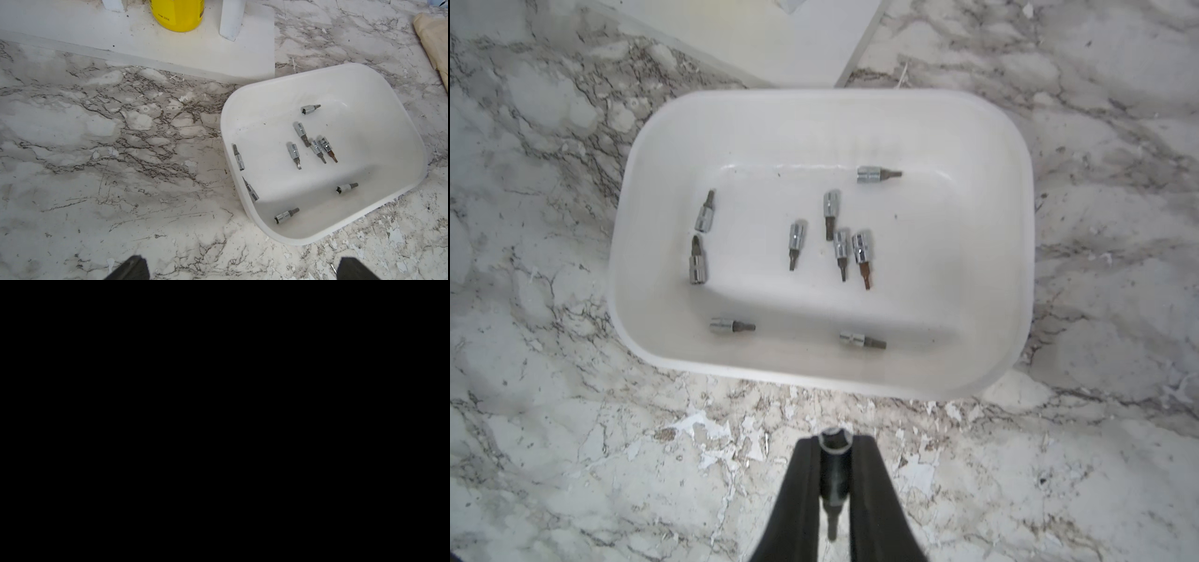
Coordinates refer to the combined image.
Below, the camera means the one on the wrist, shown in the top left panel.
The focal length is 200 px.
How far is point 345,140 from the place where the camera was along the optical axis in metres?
0.30

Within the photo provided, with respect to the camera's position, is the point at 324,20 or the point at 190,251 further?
the point at 324,20

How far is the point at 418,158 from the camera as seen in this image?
23.3cm

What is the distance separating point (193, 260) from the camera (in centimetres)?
21.6

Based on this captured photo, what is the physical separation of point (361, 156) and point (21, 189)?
0.42 metres

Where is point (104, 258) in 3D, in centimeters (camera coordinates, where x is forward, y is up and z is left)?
(20.8, -11.1, 11.8)

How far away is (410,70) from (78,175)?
0.57 meters

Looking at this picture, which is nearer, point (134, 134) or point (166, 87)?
point (134, 134)

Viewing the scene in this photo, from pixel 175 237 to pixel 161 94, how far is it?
0.556 feet

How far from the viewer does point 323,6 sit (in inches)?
15.91

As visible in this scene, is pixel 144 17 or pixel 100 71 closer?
pixel 100 71

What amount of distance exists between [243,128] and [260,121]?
26 mm

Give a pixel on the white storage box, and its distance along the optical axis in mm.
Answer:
[387, 97], 266 mm

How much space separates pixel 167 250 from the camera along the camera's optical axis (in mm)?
217

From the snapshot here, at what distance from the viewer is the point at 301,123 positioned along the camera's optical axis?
297 mm

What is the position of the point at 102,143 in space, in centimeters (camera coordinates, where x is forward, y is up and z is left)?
(24.9, -0.4, 13.9)

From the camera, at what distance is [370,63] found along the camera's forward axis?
1.208 feet

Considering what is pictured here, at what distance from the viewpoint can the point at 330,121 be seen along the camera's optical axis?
0.31m
